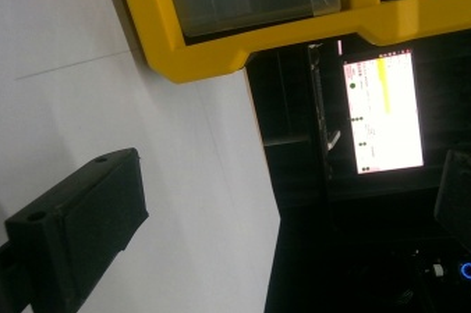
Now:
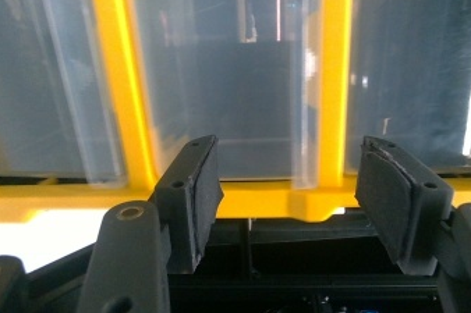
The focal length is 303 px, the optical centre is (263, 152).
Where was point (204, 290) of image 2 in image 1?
[288, 249]
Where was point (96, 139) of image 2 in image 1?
out of view
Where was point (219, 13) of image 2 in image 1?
out of view
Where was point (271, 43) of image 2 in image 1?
out of view
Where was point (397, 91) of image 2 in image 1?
out of view
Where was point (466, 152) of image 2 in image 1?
out of view
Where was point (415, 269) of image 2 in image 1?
on the gripper
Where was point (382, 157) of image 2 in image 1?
on the gripper
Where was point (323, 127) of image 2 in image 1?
out of view
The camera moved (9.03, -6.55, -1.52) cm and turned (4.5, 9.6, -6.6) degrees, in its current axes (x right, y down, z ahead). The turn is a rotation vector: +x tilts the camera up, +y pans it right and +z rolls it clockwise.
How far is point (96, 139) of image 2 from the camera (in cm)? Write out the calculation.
Match in image 1: out of view, so can't triangulate
Estimated depth ≈ 14.1 cm
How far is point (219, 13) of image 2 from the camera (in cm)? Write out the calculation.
Match in image 1: out of view, so can't triangulate
Estimated depth ≈ 13.0 cm
